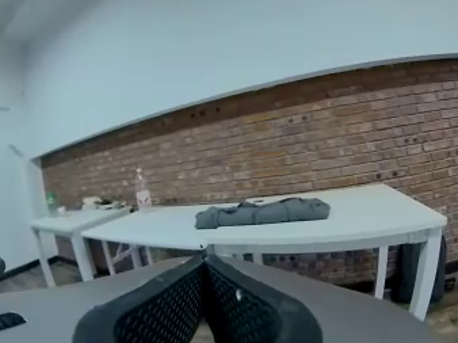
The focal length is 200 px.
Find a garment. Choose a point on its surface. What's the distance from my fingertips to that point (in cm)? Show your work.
Where the fingertips would meet: pixel (191, 256), depth ~ 10.7 cm
Garment: pixel (262, 210), depth ~ 76.6 cm
Ahead = object depth - fingertip depth = 76.6 - 10.7 = 65.9 cm
Right of the fingertips ~ 23.1 cm
Down from the fingertips ~ 14.5 cm
Distance = sqrt(ahead**2 + right**2 + down**2) = sqrt(65.9**2 + 23.1**2 + 14.5**2) = 71.3 cm
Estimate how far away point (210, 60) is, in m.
1.214
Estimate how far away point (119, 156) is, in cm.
172.5
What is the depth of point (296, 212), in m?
0.705
